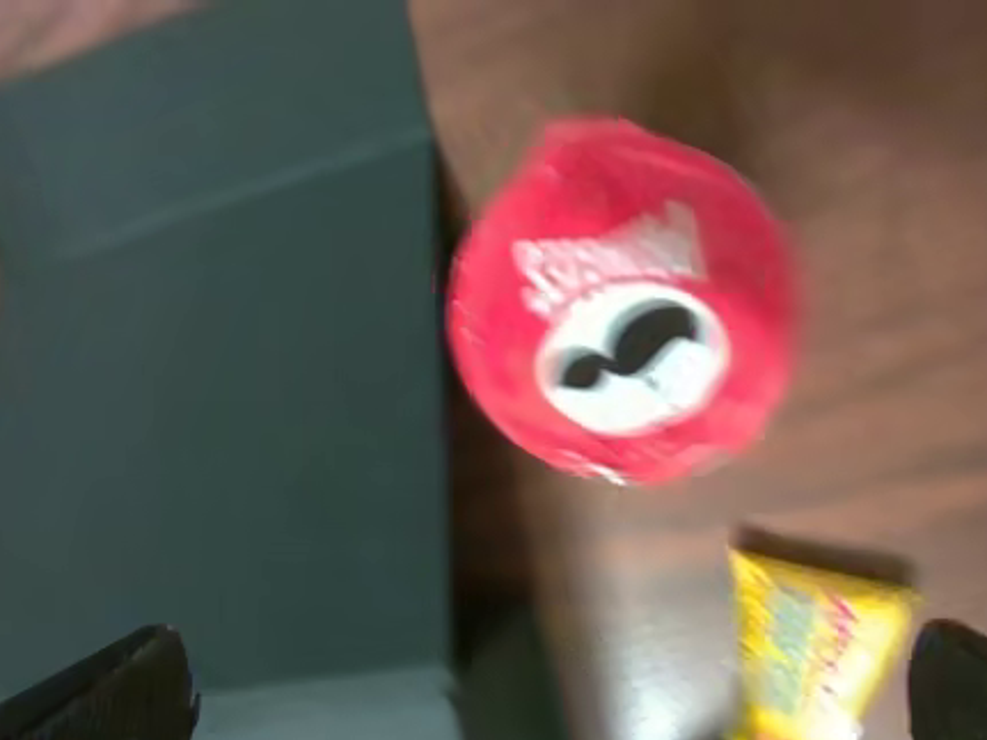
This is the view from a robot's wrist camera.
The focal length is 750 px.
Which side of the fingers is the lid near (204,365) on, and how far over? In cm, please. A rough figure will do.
11 left
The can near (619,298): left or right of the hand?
right
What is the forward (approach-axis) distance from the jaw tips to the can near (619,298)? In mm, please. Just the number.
79
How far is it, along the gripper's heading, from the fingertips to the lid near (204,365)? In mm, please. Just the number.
161
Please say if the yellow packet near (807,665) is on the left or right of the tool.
right
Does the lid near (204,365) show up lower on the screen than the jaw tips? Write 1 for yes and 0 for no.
0
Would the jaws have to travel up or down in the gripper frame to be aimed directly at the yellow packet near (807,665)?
down
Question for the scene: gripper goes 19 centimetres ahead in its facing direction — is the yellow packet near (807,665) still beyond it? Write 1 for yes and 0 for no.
0
